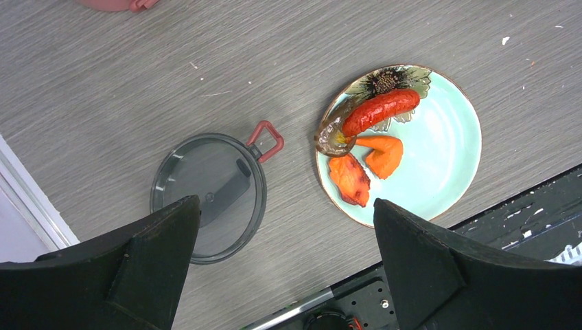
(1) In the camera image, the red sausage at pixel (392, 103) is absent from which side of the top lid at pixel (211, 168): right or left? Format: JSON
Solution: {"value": "left"}
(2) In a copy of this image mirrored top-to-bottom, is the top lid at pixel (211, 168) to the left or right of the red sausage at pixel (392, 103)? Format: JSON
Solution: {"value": "left"}
